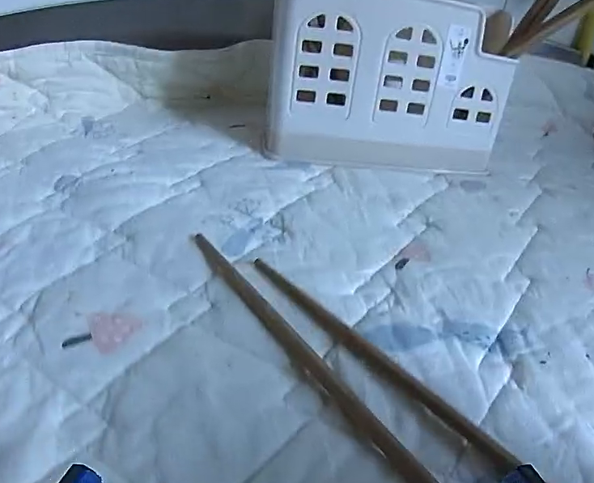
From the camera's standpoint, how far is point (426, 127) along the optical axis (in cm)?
37.4

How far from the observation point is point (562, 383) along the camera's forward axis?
214 mm

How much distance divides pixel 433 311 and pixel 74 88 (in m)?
0.386

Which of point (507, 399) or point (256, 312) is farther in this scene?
point (256, 312)

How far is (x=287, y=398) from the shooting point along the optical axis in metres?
0.195

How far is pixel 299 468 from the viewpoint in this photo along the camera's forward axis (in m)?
0.169

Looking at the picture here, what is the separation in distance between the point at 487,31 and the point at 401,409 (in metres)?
0.336

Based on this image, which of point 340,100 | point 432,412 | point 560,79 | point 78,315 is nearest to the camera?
point 432,412

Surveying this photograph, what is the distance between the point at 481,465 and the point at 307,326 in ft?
0.333

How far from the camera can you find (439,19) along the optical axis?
32.4cm

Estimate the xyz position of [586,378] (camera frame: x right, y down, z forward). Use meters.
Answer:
(0.149, 0.064, 0.217)

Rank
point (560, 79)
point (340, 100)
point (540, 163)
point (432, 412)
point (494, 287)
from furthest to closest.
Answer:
point (560, 79), point (540, 163), point (340, 100), point (494, 287), point (432, 412)

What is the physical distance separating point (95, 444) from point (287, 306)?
4.44 inches

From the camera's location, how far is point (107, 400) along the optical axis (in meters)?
0.184

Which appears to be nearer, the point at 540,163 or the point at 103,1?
the point at 103,1

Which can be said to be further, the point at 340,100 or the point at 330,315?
the point at 340,100

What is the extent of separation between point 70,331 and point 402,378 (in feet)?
0.505

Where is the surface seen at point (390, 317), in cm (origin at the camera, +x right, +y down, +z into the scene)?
(4.6, 3.7, 24.2)

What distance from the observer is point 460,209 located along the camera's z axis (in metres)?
0.345

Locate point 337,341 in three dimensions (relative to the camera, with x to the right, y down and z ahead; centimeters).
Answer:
(1.8, 4.6, 22.5)

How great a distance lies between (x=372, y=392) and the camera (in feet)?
0.660

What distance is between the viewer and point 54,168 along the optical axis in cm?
34.9

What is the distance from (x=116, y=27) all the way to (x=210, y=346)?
0.359 m
